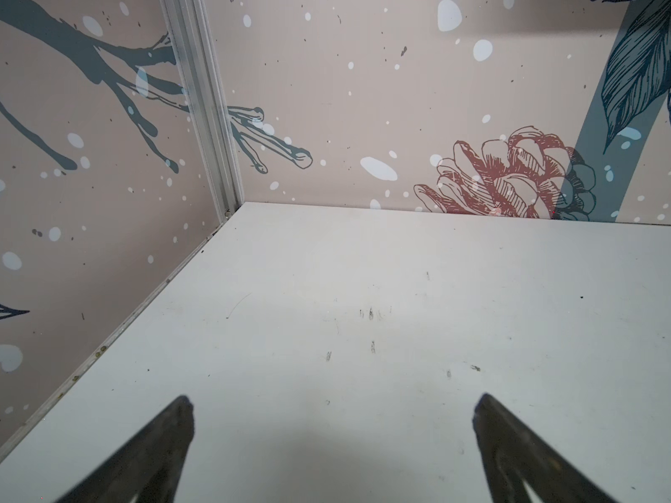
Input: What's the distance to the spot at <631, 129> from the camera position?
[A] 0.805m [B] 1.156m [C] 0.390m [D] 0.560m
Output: C
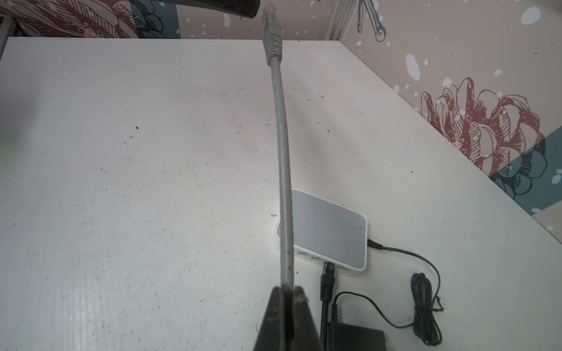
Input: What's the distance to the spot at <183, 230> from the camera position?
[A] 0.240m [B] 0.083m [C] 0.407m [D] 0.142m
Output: A
